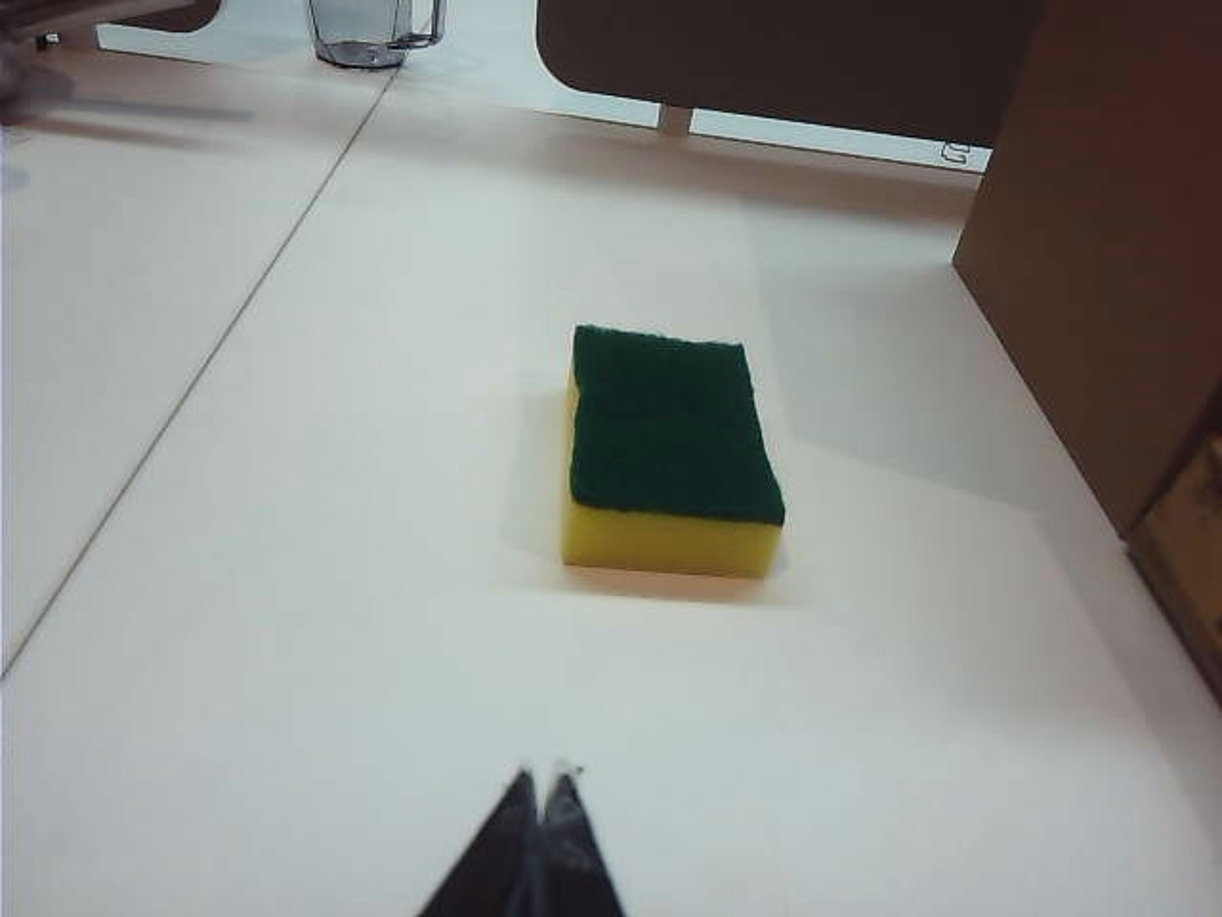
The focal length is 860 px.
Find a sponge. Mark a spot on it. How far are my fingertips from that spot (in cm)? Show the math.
Where the fingertips would meet: at (542, 808), depth ≈ 9.5 cm
Sponge: at (673, 482), depth ≈ 28.0 cm
Ahead = object depth - fingertip depth = 28.0 - 9.5 = 18.5 cm
Right of the fingertips ≈ 2.4 cm
Down from the fingertips ≈ -3.1 cm
Distance = √(ahead² + right² + down²) = √(18.5² + 2.4² + (-3.1)²) = 18.9 cm
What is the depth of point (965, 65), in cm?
58.0
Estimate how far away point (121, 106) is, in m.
0.527
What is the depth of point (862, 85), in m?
0.592
